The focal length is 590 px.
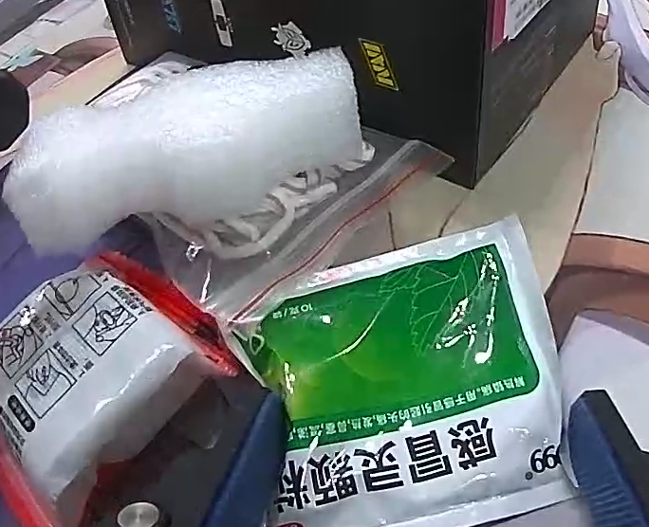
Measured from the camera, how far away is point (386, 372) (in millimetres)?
129

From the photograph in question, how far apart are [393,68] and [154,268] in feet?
0.293

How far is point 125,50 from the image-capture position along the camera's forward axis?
24.2cm

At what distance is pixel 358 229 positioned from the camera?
165 mm

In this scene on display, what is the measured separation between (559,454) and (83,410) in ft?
0.340

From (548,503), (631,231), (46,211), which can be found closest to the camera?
(548,503)

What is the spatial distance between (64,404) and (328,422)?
60mm

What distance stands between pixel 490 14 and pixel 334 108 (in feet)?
0.143

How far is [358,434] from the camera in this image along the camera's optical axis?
4.82 inches

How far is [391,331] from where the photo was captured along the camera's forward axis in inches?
5.29

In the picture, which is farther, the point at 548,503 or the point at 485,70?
the point at 485,70

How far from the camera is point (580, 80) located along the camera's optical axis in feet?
0.650

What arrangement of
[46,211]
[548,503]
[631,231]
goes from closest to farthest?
[548,503]
[46,211]
[631,231]

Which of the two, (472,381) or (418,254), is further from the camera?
(418,254)

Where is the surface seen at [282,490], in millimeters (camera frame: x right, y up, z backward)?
(-10, -49, -120)

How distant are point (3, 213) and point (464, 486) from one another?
0.612 ft

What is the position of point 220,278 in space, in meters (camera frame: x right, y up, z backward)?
(-0.027, -0.004, -0.151)

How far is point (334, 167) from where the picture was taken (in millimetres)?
150

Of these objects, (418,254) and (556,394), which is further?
(418,254)

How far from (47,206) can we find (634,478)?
136 millimetres

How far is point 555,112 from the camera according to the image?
188 millimetres

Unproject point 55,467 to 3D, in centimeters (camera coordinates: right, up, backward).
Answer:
(-5.9, -4.3, -11.0)

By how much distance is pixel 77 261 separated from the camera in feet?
0.577
